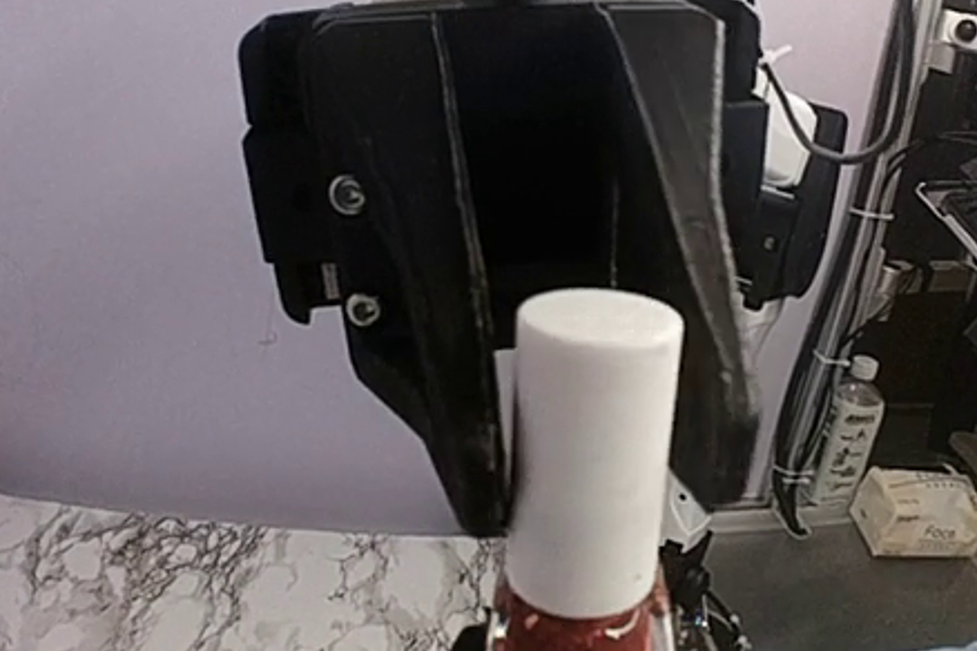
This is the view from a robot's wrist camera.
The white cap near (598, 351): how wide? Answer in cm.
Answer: 1.4 centimeters
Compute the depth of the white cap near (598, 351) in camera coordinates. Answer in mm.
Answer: 65 millimeters
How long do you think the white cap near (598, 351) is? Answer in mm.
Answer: 33 millimeters
